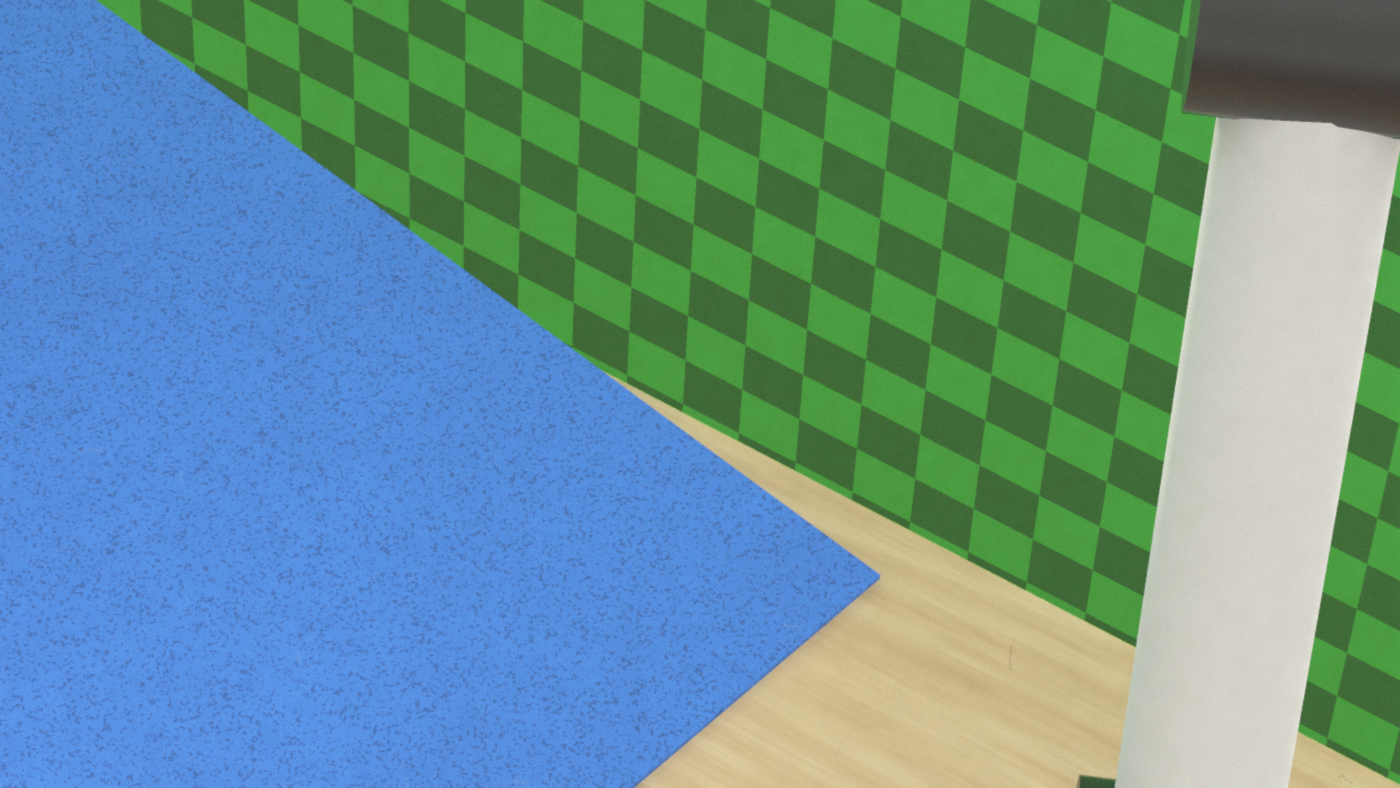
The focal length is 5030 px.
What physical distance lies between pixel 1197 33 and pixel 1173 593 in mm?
211

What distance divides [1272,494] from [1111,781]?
15.7cm

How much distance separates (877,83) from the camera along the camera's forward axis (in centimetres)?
234.7

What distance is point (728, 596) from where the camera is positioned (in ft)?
6.261

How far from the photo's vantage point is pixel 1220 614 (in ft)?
5.207

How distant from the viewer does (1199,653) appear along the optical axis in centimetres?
159.7

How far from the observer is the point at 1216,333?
5.050ft

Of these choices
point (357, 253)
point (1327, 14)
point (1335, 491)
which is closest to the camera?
point (1327, 14)

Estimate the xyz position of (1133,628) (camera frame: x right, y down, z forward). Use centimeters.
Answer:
(21.6, 11.7, 251.0)

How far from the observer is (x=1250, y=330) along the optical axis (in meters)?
1.531

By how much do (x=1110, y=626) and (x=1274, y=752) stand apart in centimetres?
89.5

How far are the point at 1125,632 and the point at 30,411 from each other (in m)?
0.743

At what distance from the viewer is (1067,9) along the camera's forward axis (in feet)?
7.349

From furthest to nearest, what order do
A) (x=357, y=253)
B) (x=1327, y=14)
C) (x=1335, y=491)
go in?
1. (x=357, y=253)
2. (x=1335, y=491)
3. (x=1327, y=14)

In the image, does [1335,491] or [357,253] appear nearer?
[1335,491]

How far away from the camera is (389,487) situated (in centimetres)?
193.6

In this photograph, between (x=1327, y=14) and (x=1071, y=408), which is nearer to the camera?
(x=1327, y=14)

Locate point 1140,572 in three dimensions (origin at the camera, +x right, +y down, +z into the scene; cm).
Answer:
(21.7, 8.8, 247.7)

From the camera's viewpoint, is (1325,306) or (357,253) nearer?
(1325,306)

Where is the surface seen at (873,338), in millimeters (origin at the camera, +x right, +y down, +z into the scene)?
(85, -27, 2475)

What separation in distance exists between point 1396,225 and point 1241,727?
64.1 centimetres

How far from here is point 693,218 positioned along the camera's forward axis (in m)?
2.494

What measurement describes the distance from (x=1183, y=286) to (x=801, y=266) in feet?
0.756
